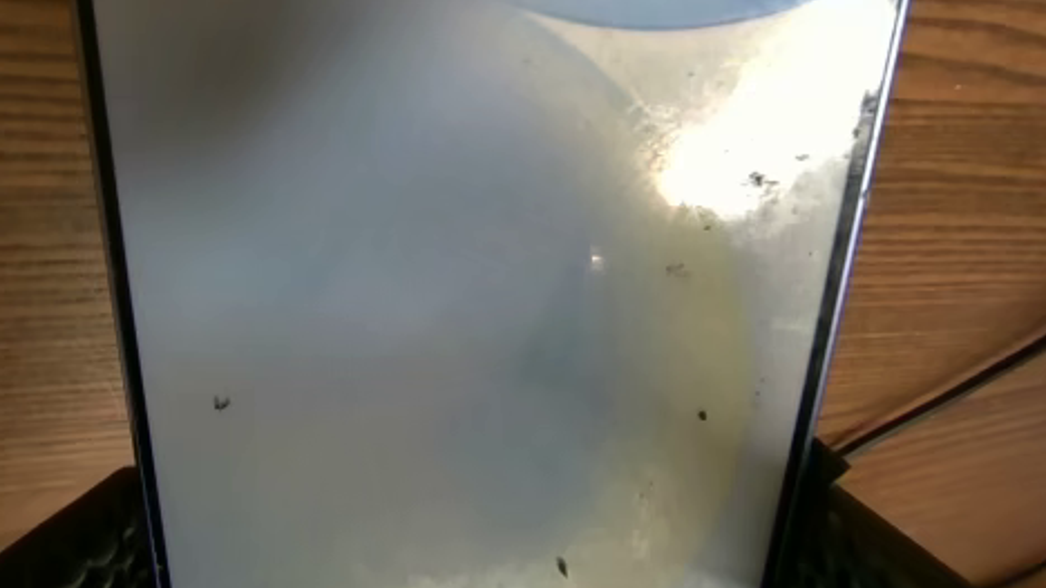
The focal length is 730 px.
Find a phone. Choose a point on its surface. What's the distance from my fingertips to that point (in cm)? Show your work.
Where the fingertips would meet: at (428, 510), depth ~ 9.5 cm
Phone: at (490, 74), depth ~ 6.4 cm
Forward = object depth - fingertip depth = 6.4 - 9.5 = -3.1 cm
Right of the fingertips ~ 0.6 cm
Down from the fingertips ~ -4.9 cm
Total distance = sqrt(forward**2 + right**2 + down**2) = sqrt((-3.1)**2 + 0.6**2 + (-4.9)**2) = 5.8 cm
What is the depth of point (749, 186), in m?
0.069
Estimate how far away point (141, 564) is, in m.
0.080
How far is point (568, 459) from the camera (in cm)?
7.7
